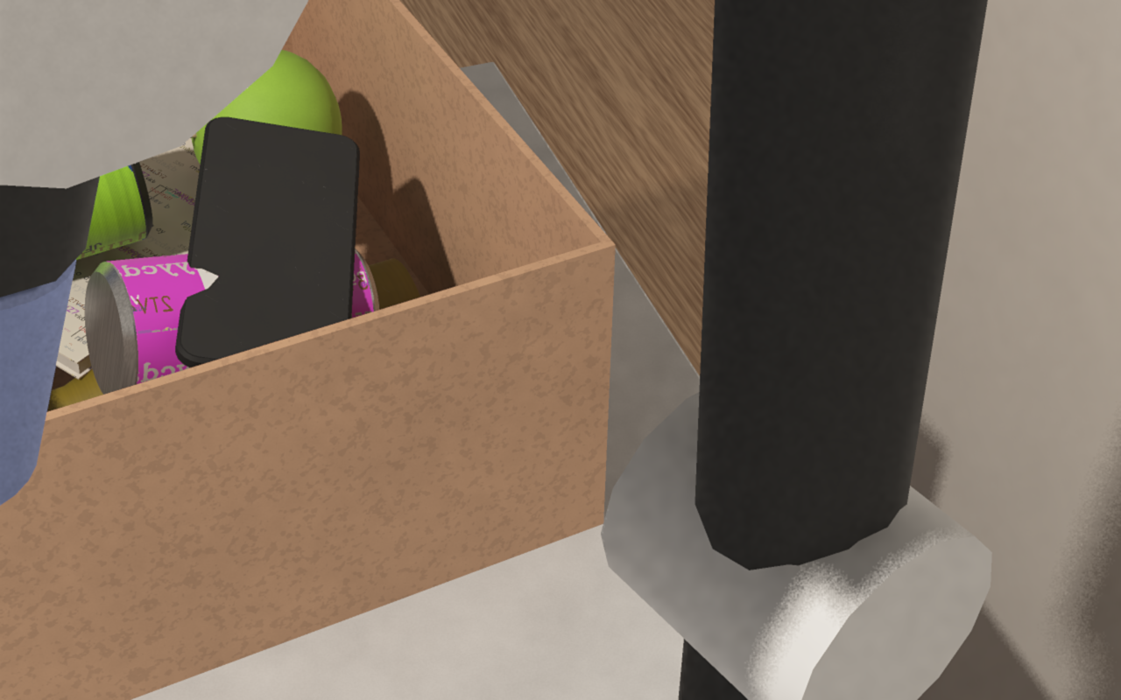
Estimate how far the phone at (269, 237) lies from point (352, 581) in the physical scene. roughly 6.4 inches
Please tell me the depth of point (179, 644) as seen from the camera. I'd say 29.9 inches.
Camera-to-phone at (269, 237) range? It's roughly 31.8 inches from the lens.
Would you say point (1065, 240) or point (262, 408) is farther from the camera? It's point (1065, 240).
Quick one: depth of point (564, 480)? Roughly 32.2 inches from the viewpoint.
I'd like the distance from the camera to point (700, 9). Roughly 96.6 inches.
